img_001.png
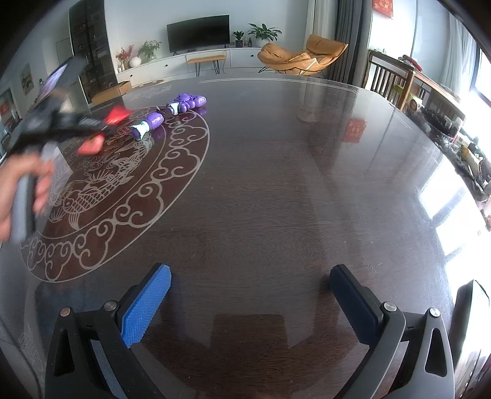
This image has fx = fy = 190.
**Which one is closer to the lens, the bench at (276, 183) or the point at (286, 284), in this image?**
The point at (286, 284)

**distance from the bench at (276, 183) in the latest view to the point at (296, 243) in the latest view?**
About 55 millimeters

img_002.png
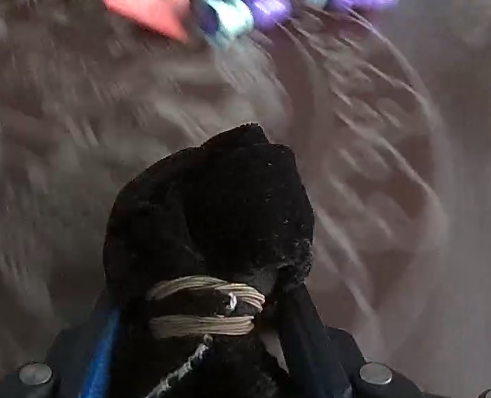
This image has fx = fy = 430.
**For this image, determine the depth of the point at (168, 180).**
About 98 millimeters

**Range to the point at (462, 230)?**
About 141 millimeters

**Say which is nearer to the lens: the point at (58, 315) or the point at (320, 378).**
The point at (320, 378)

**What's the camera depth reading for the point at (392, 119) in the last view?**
About 171 millimeters

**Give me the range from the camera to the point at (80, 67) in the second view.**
About 171 millimeters

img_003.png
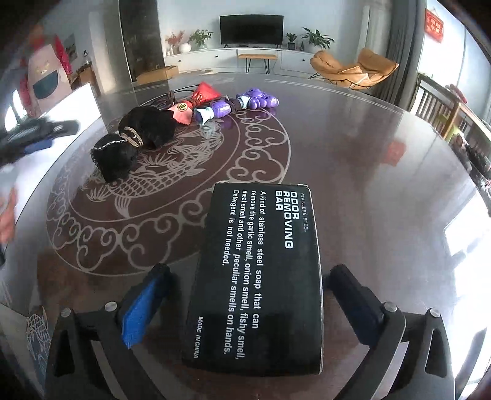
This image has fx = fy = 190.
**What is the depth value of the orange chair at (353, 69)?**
About 1010 millimeters

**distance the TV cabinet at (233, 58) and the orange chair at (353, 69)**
About 1816 millimeters

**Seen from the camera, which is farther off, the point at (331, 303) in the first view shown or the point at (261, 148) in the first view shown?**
The point at (261, 148) in the first view shown

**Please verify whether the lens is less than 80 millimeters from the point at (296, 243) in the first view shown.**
No

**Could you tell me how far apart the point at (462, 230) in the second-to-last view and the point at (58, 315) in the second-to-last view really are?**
About 135 millimeters

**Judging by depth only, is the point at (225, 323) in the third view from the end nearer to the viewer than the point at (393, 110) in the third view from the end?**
Yes

